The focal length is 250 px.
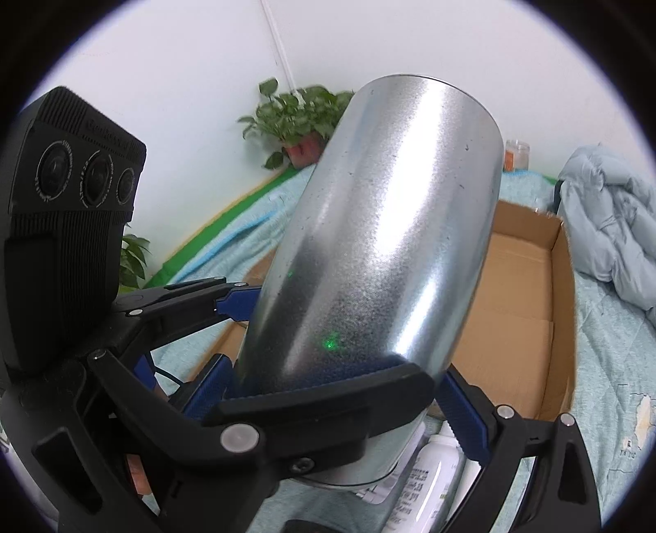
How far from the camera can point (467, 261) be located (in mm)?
82

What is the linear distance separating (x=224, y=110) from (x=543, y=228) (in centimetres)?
98.5

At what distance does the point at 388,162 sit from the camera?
0.264 feet

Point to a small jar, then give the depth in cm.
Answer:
(515,154), 54.5 cm

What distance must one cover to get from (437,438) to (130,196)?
300mm

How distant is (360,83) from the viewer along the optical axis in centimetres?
72.3

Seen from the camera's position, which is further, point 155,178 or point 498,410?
point 155,178

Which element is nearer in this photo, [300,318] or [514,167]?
[300,318]

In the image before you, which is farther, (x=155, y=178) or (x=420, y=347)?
(x=155, y=178)

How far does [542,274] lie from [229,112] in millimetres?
1012

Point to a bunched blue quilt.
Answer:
(611, 221)

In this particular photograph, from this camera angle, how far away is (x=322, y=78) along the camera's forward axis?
0.769 m

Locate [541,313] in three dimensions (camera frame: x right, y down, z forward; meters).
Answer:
(0.292, 0.044, 0.256)

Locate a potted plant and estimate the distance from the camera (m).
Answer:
(295, 118), 0.711 m

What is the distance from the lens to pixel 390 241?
3.05 inches

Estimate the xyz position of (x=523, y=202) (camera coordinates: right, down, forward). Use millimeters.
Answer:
(476, -197, 464)

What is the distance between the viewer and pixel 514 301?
0.285 m

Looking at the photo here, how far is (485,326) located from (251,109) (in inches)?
39.46

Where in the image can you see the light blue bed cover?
(606, 369)

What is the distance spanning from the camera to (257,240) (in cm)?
54.2

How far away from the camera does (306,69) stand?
75.8cm
